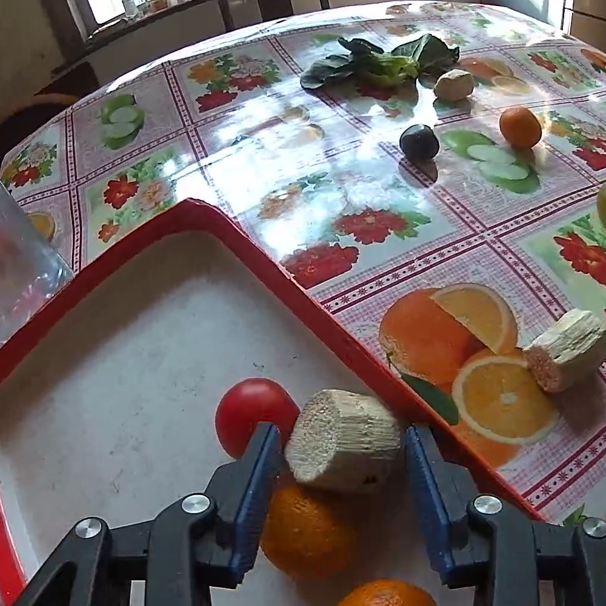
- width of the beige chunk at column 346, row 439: 3.7 centimetres
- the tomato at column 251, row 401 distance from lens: 12.8 centimetres
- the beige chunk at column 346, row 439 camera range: 10.8 centimetres
